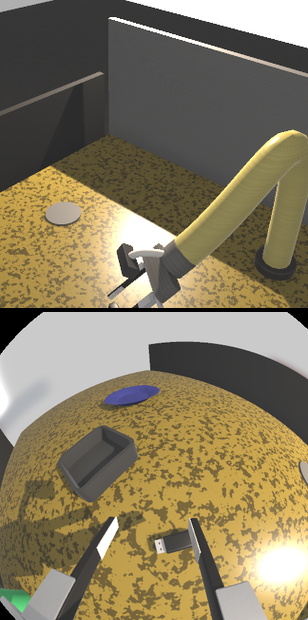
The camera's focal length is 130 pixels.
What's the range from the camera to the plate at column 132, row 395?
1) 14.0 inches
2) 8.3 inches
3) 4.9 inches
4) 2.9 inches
1)
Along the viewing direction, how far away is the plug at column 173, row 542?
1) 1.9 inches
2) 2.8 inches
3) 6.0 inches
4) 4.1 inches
4)
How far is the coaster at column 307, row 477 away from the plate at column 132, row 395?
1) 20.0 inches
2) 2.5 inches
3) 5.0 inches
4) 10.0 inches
1)
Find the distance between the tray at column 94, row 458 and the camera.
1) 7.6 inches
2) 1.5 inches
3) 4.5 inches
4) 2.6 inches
1)
